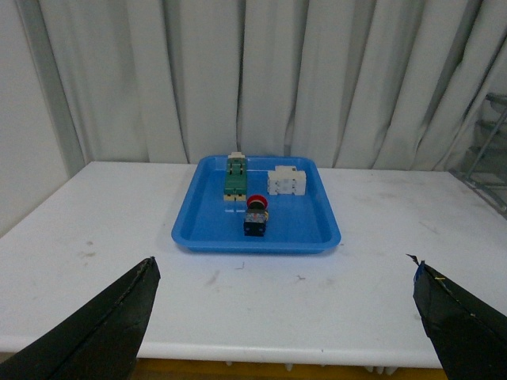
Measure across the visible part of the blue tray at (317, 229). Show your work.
Physical size ~ 26.0 cm
Edges: (182, 204), (331, 206)
Size in pixels = sqrt((331 - 182)**2 + (206 - 204)**2) = 149 px
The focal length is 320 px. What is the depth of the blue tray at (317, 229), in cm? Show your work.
Depth = focal length * physical size / size in pixels = 320 * 26.0 / 149 = 55.8 cm
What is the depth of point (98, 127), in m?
0.711
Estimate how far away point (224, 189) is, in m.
0.607
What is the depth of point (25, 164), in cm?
57.9
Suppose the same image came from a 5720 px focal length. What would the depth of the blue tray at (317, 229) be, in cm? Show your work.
Depth = focal length * physical size / size in pixels = 5720 * 26.0 / 149 = 998.1 cm
